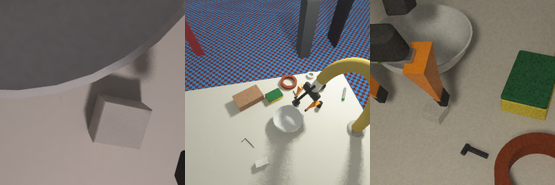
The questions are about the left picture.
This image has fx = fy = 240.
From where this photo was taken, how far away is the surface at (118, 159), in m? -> 0.158 m
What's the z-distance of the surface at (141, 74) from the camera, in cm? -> 14.6 cm
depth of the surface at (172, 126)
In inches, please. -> 6.3 in
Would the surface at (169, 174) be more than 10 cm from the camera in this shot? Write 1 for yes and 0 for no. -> 1
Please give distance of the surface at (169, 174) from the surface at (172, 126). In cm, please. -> 3.6 cm
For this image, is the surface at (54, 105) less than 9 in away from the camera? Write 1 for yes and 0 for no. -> 1
